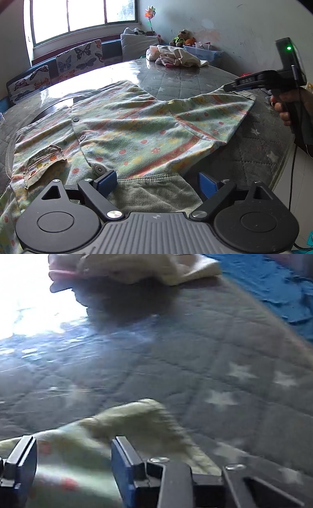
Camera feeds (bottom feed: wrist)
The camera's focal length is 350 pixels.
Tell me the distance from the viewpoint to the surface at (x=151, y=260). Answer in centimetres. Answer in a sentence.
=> The camera is separated from the surface at (x=151, y=260) by 37 centimetres.
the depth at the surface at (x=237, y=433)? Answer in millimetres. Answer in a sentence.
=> The distance between the lens and the surface at (x=237, y=433) is 215 millimetres.
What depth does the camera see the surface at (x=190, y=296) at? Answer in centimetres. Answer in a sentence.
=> Relative to the camera, the surface at (x=190, y=296) sits at a depth of 37 centimetres.
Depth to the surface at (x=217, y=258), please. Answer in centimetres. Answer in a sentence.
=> Measured from the camera, the surface at (x=217, y=258) is 136 centimetres away.
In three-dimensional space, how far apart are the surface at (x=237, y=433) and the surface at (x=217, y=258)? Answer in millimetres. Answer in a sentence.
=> Measured in 3D, the distance from the surface at (x=237, y=433) to the surface at (x=217, y=258) is 1279 millimetres.
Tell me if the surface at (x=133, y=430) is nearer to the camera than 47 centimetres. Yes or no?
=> Yes.
